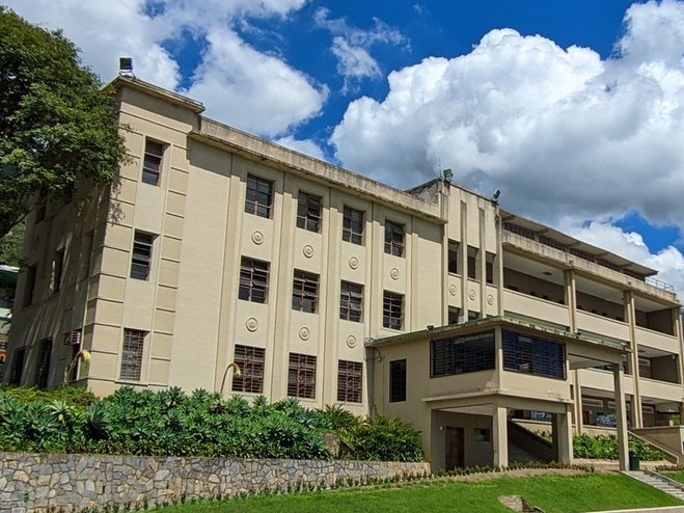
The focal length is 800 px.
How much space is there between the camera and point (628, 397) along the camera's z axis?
1737 inches

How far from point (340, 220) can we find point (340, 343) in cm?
526

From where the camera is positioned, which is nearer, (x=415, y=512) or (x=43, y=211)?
(x=415, y=512)

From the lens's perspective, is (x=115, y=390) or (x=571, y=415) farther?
(x=571, y=415)

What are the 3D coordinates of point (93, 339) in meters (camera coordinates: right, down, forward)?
(-7.82, 2.68, 26.99)

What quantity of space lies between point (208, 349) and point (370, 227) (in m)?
9.75

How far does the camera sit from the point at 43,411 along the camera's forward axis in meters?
21.4

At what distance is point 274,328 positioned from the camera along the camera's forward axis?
3151cm

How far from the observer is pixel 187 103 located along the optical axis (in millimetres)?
30751

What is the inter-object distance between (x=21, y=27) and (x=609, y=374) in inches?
1136

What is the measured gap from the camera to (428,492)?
906 inches

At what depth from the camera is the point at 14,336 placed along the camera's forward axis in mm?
35207

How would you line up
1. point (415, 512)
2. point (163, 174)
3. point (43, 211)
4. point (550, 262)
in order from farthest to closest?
point (550, 262)
point (43, 211)
point (163, 174)
point (415, 512)

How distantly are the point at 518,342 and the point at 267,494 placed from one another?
1201cm

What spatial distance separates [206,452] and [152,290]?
24.3ft

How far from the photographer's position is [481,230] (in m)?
40.5

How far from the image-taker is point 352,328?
34.1 m

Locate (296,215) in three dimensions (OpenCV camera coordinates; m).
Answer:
(-1.72, -1.66, 33.35)

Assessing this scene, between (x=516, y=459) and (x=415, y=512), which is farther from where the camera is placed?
(x=516, y=459)

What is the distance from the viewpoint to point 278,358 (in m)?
31.4

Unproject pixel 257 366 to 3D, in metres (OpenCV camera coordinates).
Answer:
(-3.05, 4.19, 30.97)

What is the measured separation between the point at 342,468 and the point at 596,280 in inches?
1034

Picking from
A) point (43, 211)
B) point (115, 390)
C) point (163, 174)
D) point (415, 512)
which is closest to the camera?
point (415, 512)
